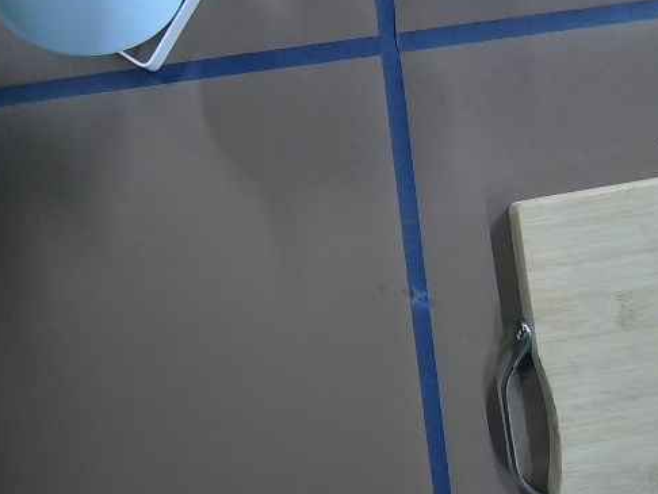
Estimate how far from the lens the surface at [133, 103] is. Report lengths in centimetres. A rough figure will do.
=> 33 cm
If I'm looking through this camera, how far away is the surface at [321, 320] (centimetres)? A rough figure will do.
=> 34 cm
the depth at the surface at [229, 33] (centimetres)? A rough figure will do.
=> 33 cm
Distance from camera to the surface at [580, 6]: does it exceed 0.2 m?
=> yep
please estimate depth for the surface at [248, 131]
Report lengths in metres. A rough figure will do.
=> 0.33 m
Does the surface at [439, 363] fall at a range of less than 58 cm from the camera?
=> yep
